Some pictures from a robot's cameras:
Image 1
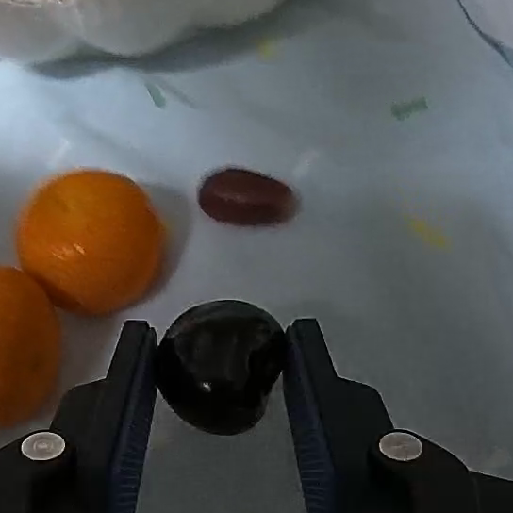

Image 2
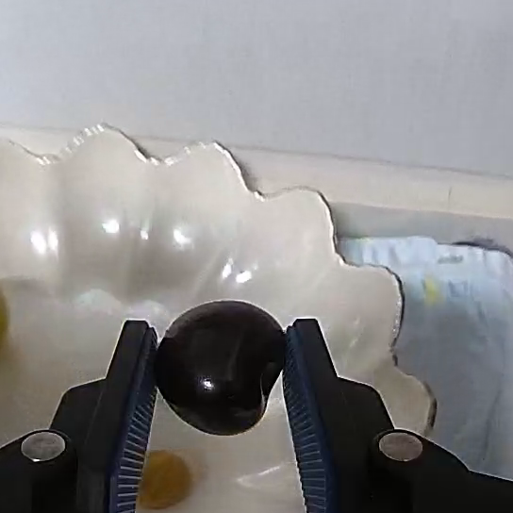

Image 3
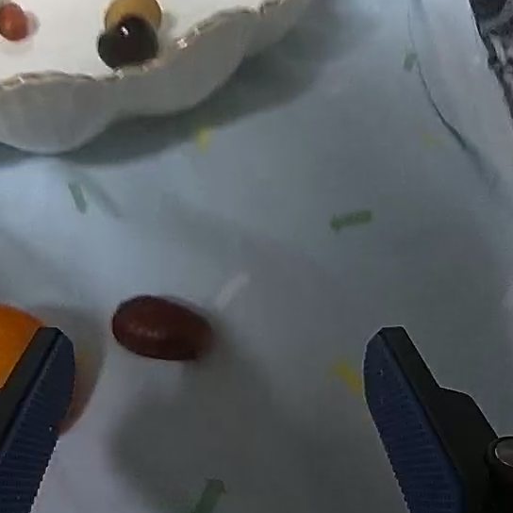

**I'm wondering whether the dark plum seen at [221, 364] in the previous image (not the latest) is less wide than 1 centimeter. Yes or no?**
No.

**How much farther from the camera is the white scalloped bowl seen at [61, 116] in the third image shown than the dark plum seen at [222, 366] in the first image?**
7.6 centimeters.

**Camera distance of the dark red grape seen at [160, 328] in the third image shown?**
17.2 centimeters.

